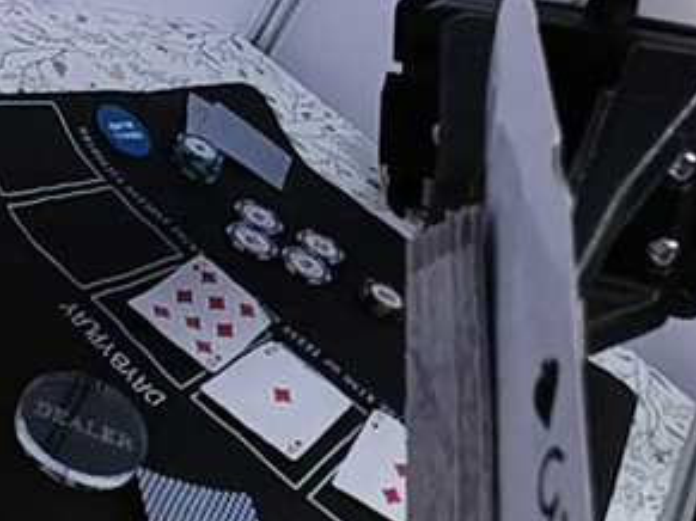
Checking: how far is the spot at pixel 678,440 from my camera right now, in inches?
26.4 inches
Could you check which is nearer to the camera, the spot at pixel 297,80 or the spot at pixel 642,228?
The spot at pixel 642,228
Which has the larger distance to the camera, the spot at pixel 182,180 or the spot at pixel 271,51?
The spot at pixel 271,51
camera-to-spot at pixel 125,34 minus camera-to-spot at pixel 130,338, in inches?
14.0 inches
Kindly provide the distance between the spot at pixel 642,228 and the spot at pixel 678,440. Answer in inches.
22.6 inches
